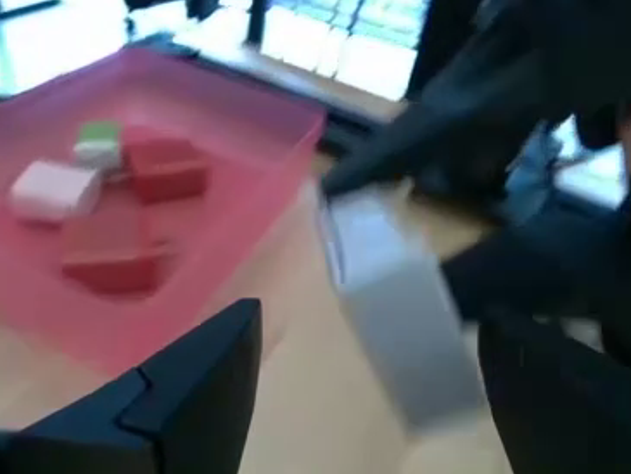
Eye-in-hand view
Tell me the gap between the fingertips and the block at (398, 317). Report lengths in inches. 0.8 in
